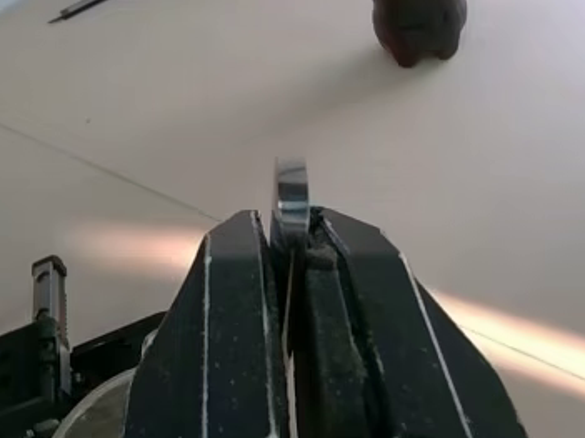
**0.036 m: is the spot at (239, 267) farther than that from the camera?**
yes

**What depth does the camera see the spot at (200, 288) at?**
around 0.071 m

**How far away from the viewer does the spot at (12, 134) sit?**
around 0.499 m

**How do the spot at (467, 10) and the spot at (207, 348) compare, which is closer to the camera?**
the spot at (207, 348)

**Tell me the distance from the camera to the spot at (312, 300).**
around 0.073 m

